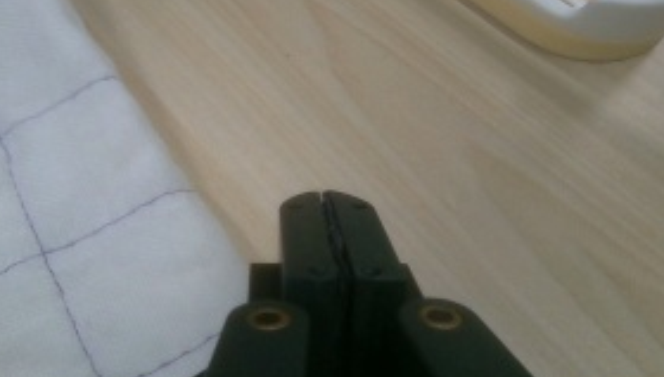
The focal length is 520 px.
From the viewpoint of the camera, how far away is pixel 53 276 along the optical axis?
14.4 cm

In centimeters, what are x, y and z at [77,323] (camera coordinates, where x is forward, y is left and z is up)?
(13.8, 7.2, -3.8)

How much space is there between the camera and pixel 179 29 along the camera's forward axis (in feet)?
0.617

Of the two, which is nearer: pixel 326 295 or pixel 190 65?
pixel 326 295

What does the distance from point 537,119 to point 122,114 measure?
137 mm

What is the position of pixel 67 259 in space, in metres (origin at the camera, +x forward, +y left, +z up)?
(0.146, 0.079, -0.021)

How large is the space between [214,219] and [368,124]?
6.0 centimetres

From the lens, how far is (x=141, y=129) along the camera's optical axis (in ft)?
0.541

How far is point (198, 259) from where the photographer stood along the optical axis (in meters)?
0.148

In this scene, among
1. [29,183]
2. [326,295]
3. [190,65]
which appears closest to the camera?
[326,295]

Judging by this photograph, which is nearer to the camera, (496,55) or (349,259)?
(349,259)

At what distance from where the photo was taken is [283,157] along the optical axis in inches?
6.54

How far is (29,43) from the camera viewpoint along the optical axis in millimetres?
175

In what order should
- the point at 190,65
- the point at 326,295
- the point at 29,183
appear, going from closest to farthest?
1. the point at 326,295
2. the point at 29,183
3. the point at 190,65

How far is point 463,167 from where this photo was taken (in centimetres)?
16.8

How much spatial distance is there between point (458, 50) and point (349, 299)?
0.446 ft

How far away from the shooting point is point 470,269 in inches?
6.05

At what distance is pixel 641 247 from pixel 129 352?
14.9cm

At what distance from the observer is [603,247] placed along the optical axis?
0.159m

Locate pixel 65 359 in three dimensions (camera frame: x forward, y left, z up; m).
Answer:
(0.133, 0.073, -0.047)

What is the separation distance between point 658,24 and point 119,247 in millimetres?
183

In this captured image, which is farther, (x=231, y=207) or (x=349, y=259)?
(x=231, y=207)

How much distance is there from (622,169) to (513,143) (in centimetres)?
3.3
